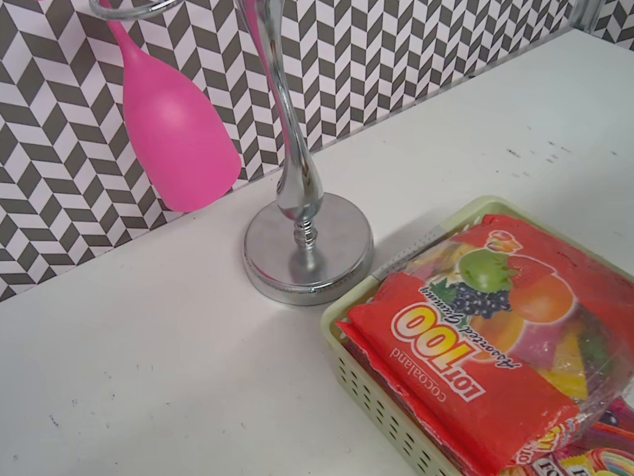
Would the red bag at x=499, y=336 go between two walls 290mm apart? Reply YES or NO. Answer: YES
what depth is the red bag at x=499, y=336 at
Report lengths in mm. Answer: The red bag at x=499, y=336 appears at a camera distance of 266mm.
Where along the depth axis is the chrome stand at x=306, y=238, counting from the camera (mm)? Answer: From where the picture was taken, the chrome stand at x=306, y=238 is about 444mm away.
